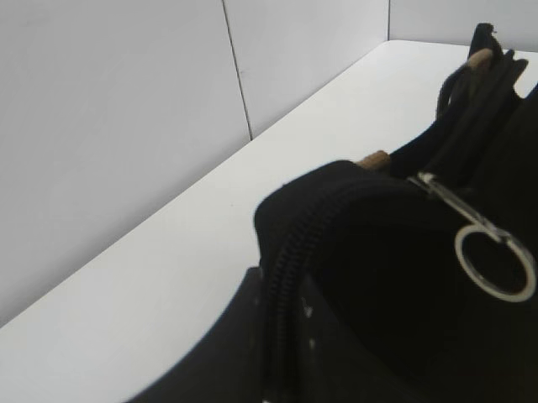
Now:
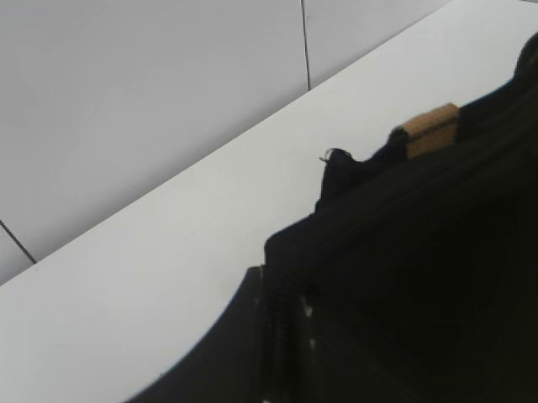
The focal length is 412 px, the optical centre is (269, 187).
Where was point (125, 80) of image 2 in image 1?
[59, 147]
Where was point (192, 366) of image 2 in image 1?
on the gripper
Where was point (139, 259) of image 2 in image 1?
[84, 333]
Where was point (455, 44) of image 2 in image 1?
[381, 87]
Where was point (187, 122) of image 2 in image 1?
[130, 183]
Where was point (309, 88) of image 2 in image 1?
[252, 138]
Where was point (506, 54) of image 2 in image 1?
[427, 92]
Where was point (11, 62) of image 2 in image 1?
out of view
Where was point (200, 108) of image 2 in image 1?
[142, 168]
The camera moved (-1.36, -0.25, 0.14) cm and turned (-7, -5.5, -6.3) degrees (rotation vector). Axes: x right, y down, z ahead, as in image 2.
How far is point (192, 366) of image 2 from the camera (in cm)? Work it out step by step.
In image 1: it moves with the camera, so can't triangulate
Depth ≈ 7.1 cm
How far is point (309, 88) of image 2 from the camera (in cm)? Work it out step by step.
In image 1: (252, 138)
Lens distortion: small
With the camera's turn undone = (252, 138) rotated by (7, 5.5, 6.3) degrees = (300, 86)
Disparity in x = 300 - 309 = -9 px, too small to triangulate
Depth ≈ 58.6 cm
